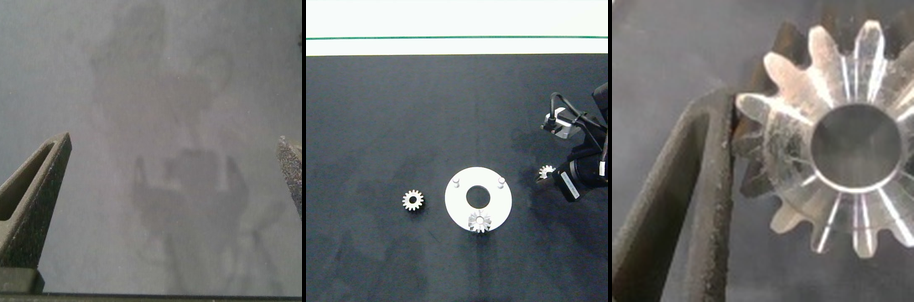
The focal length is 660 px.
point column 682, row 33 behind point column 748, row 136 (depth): 6.3 centimetres
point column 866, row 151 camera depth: 10.7 centimetres
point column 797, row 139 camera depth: 10.9 centimetres
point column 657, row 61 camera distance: 17.8 centimetres
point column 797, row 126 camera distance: 10.8 centimetres
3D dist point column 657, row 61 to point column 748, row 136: 7.4 centimetres
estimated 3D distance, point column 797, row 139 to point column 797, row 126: 0.2 centimetres
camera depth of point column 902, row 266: 18.5 centimetres
